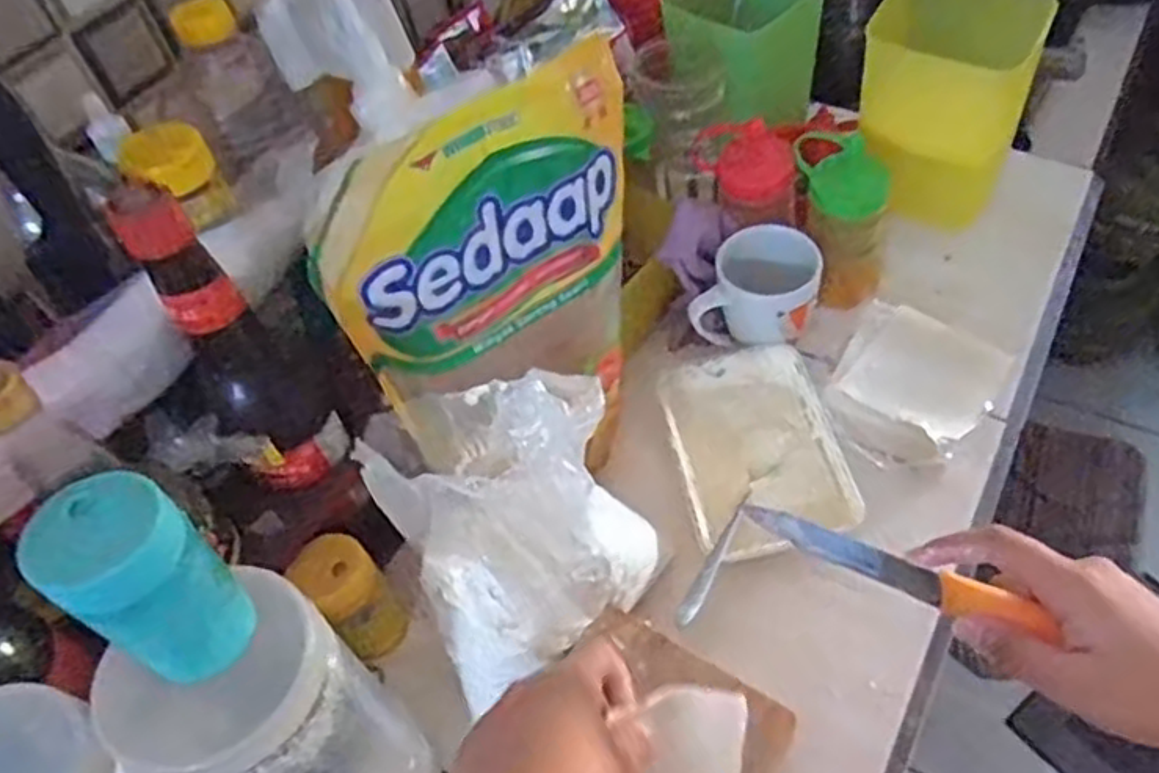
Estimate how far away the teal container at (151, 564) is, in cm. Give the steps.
Opposite edges: (54, 493), (230, 668)
Physical span ≈ 9.7 cm
Span in pixels = √((230 − 54)² + (668 − 493)²) = 248 px
Focal length ≈ 900 px
Distance from the camera = focal length × physical span ÷ span in pixels = 900 × 9.7 ÷ 248 = 35.2 cm
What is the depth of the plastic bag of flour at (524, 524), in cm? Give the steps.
Opposite edges: (428, 396), (549, 662)
Physical span ≈ 17.0 cm
Span in pixels = √((549 − 428)² + (662 − 396)²) = 292 px
Distance from the camera = focal length × physical span ÷ span in pixels = 900 × 17.0 ÷ 292 = 52.4 cm
